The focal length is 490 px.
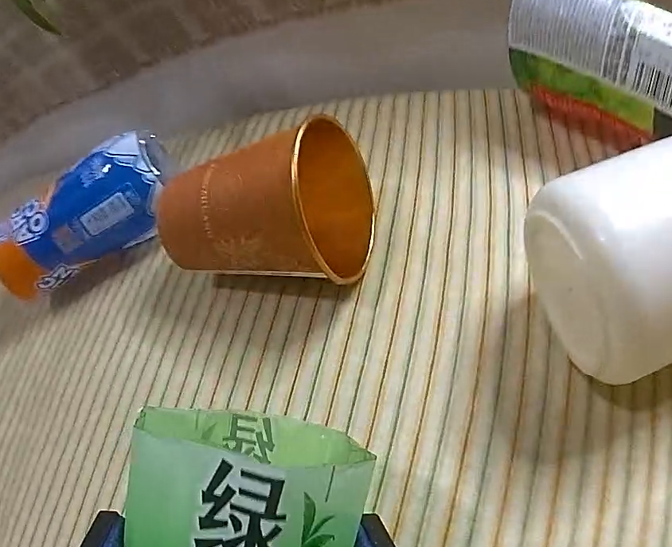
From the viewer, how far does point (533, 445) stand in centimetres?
15.9

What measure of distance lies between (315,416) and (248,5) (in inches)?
10.05

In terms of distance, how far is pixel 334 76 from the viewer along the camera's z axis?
33.0 cm

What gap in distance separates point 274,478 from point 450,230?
0.548 ft

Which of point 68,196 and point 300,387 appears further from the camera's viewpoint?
point 68,196

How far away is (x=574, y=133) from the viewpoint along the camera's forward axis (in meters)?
0.243

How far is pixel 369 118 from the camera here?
30.0cm

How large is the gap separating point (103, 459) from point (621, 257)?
0.766 feet

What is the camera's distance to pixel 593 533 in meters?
0.134

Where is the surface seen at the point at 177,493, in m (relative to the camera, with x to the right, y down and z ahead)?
(-0.030, 0.042, 0.084)

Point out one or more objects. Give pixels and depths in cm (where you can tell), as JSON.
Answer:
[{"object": "white cup", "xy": [667, 253]}, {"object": "blue-orange cup", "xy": [78, 218], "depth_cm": 25.3}, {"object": "silver-green cup", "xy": [611, 54]}, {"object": "orange cup", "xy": [269, 214], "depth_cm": 18.6}, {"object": "striped cushion", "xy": [508, 493], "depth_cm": 15.2}]

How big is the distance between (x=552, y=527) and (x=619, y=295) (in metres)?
0.079

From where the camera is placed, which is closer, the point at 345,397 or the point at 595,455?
the point at 595,455

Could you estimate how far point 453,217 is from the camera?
0.232m

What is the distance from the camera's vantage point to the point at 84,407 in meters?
0.233

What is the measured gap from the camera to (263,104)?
358mm

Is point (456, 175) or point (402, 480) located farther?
point (456, 175)

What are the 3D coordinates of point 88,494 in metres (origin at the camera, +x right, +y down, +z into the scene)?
(-0.118, 0.104, 0.199)
